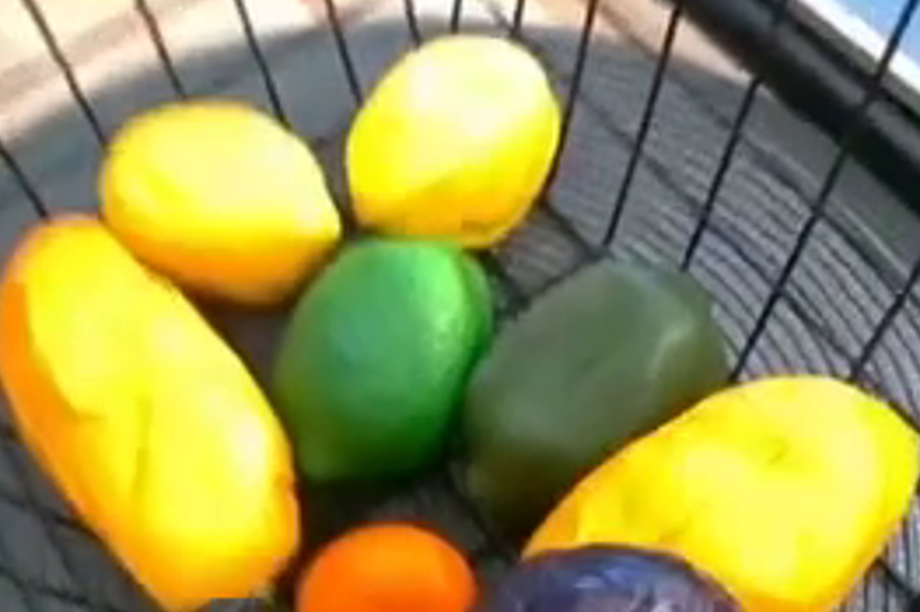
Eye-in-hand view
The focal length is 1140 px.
In image pixel coordinates, with x growing rightward, does the green lime-like fruit near x=379, y=358 have a larger x value than the darker green fruit near x=589, y=372?
Options: yes | no
=> no
If one person said the green lime-like fruit near x=379, y=358 is left of the darker green fruit near x=589, y=372 and another said the darker green fruit near x=589, y=372 is left of the green lime-like fruit near x=379, y=358, which claim would be wrong, the first claim or the second claim?
Options: the first claim | the second claim
=> the second claim
